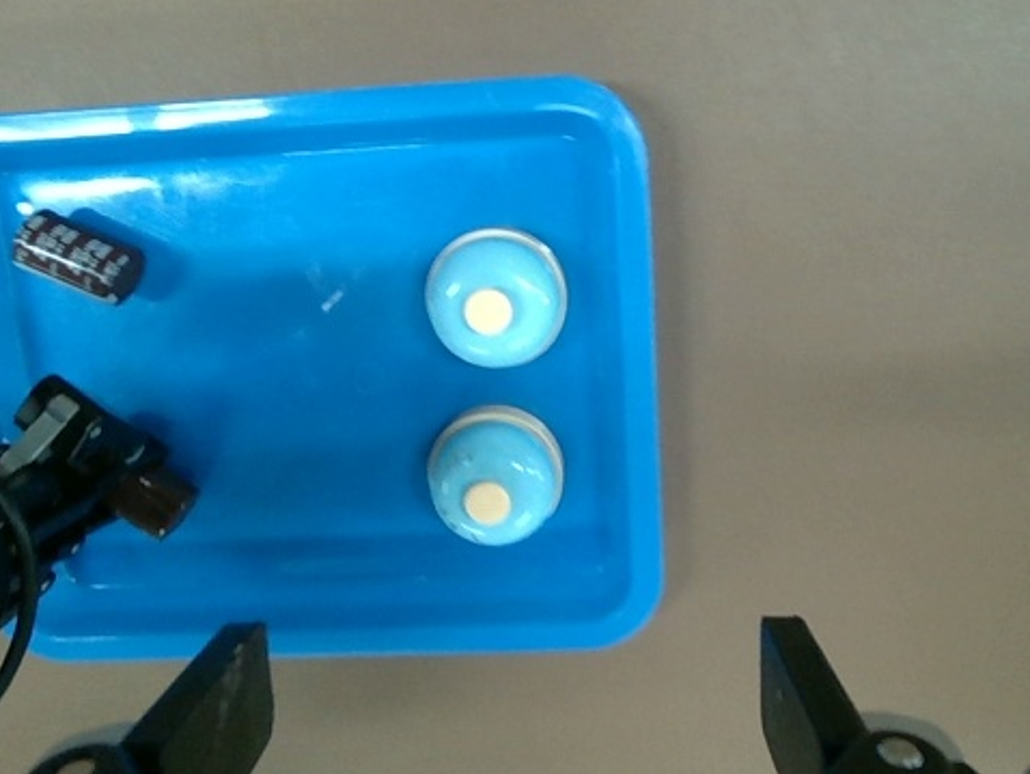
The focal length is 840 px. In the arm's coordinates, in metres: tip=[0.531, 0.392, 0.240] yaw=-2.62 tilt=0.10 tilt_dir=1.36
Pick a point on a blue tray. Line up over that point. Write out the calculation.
Blue tray: at (274, 348)
Where the gripper would land: (577, 359)
Offset right in the image ≈ -0.146 m
Offset up in the image ≈ 0.007 m
Image right, in the arm's axes = (cos(yaw), sin(yaw)) = (cos(-2.62), sin(-2.62)) = (-0.867, -0.498)
Image up, in the arm's axes = (-sin(yaw), cos(yaw)) = (0.498, -0.867)
Move = offset right · image right + offset up · image up = -0.146 · (-0.867, -0.498) + 0.007 · (0.498, -0.867) = (0.130, 0.067) m
Goal = tip + move = (0.531, 0.392) + (0.130, 0.067) = (0.661, 0.459) m
Distance to move = √(0.130² + 0.067²) = 0.146 m
Lined up already (within 0.02 m)? 0.146 ≥ 0.02, so no
